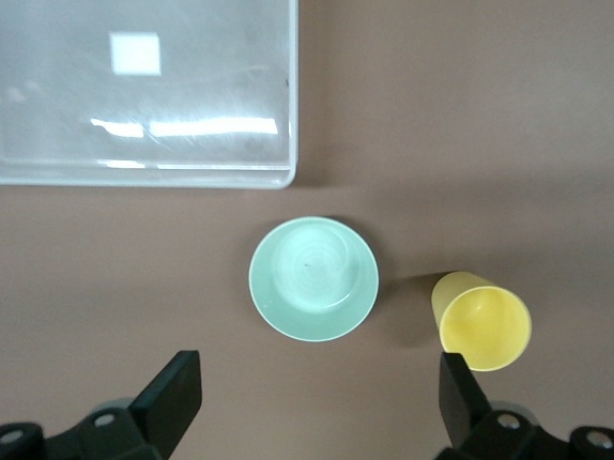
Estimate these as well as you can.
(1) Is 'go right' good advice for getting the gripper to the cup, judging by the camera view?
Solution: yes
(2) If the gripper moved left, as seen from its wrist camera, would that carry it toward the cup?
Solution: no
